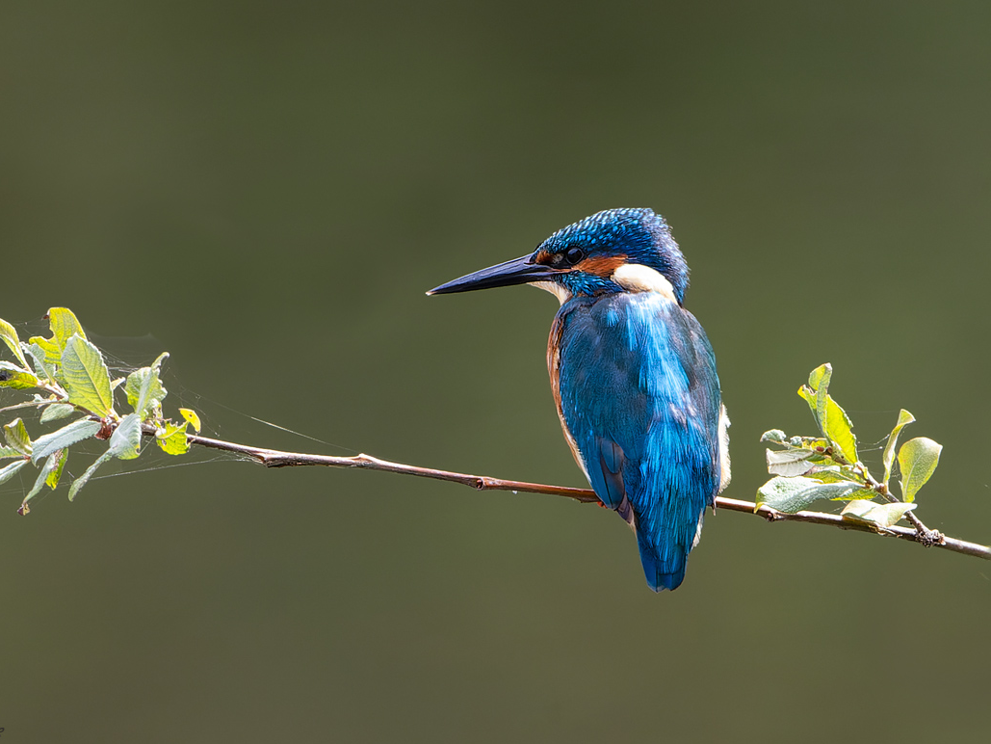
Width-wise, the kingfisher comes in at six centimetres.
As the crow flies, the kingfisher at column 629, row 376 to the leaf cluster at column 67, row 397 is twenty-one centimetres.
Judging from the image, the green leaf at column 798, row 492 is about three centimetres long.
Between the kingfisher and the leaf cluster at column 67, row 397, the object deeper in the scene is the kingfisher.
